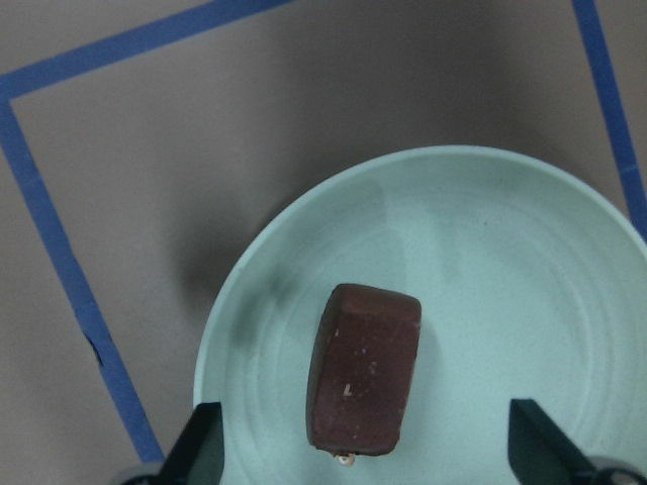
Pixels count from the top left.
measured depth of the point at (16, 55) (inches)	7
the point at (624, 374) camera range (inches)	8
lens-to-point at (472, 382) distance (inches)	8
